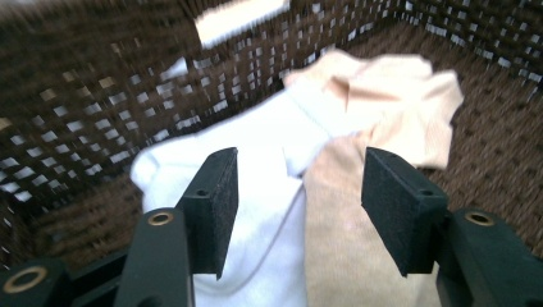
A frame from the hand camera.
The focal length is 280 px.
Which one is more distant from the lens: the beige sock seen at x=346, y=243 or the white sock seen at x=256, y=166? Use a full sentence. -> For the beige sock seen at x=346, y=243 versus the white sock seen at x=256, y=166, the deeper object is the white sock.
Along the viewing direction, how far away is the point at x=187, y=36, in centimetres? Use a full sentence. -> From the viewpoint of this photo, the point at x=187, y=36 is 16.9 cm away.
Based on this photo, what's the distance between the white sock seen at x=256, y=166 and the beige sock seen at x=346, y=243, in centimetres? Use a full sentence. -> The segment joining the white sock seen at x=256, y=166 and the beige sock seen at x=346, y=243 has a length of 6.9 cm.
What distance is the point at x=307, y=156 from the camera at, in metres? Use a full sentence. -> From where the picture was taken, the point at x=307, y=156 is about 0.190 m away.
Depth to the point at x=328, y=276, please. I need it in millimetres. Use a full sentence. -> Relative to the camera, the point at x=328, y=276 sits at a depth of 134 mm.
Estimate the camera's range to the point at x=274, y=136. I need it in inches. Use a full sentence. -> The depth of the point at x=274, y=136 is 8.0 in.
